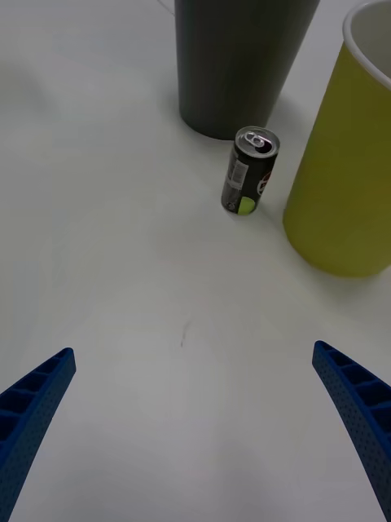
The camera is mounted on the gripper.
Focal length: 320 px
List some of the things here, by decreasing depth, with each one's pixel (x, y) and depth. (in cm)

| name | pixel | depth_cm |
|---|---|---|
| dark gray cup | [235, 58] | 40.1 |
| black soda can | [255, 149] | 35.5 |
| yellow cup | [337, 215] | 32.5 |

